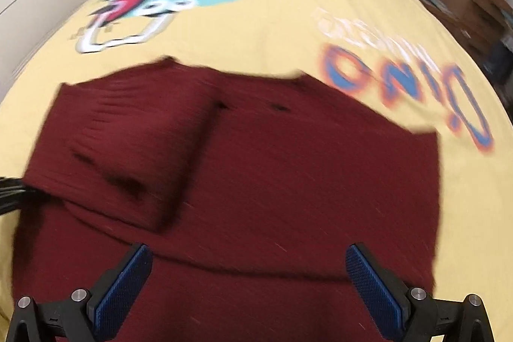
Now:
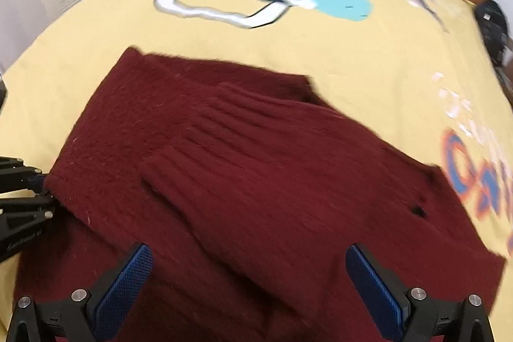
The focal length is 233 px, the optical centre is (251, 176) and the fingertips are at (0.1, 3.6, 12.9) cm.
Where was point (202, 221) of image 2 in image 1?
[101, 158]
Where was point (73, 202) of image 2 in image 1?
[36, 181]
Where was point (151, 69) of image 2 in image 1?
[74, 92]
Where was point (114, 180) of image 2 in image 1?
[57, 159]
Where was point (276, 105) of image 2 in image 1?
[142, 80]
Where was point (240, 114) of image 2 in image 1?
[118, 93]
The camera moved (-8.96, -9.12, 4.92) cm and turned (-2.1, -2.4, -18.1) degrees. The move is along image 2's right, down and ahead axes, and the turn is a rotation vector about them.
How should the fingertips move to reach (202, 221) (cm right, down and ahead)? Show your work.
In image 1: (101, 158)
Lens distortion: too large to triangulate
Estimated depth: about 12.6 cm
Right of the camera = (x - centre x) * depth / focal length = (202 - 251) * 12.6 / 233 = -2.6 cm
Down from the camera = (y - centre y) * depth / focal length = (221 - 176) * 12.6 / 233 = 2.4 cm
From the fingertips = (right, down, depth) - fingertips = (-2.6, 2.4, 12.6) - (0.1, 3.6, 12.9) = (-2.7, -1.2, -0.3) cm
Is that point where the fingertips would close? maybe
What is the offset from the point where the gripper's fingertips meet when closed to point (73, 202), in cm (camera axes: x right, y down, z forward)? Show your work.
In image 1: (36, 181)
Lens distortion: too large to triangulate
Estimated depth: about 12.0 cm
Right of the camera: about -11.8 cm
Down from the camera: about 1.7 cm
From the fingertips = (right, down, depth) - fingertips = (-11.8, 1.7, 12.0) - (0.1, 3.6, 12.9) = (-11.9, -1.9, -0.9) cm
Is that point where the fingertips would close? no
